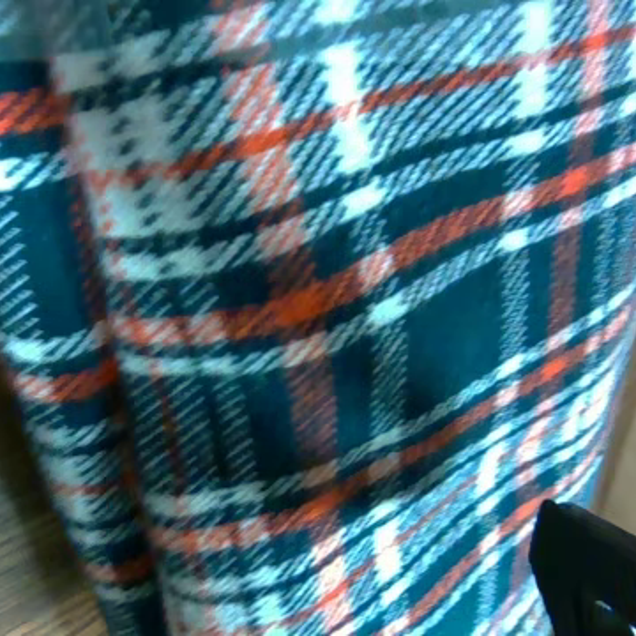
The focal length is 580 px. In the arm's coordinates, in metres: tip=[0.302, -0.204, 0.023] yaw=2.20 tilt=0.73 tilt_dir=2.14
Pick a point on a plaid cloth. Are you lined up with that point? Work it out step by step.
Plaid cloth: at (317, 202)
Spot straight below the gripper: (269, 526)
Offset right in the picture ≈ 0.002 m
Offset up in the picture ≈ 0.055 m
Picture right, in the arm's axes = (cos(yaw), sin(yaw)) = (cos(2.20), sin(2.20)) = (-0.589, 0.808)
Picture up, in the arm's axes = (-sin(yaw), cos(yaw)) = (-0.808, -0.589)
Move = offset right · picture right + offset up · picture up = 0.002 · (-0.589, 0.808) + 0.055 · (-0.808, -0.589) = (-0.046, -0.031) m
Target = tip + move = (0.302, -0.204) + (-0.046, -0.031) = (0.256, -0.235) m
Length of the move = √((-0.046)² + (-0.031)²) = 0.055 m
Lined up (within 0.02 m)? 0.055 ≥ 0.02, so no
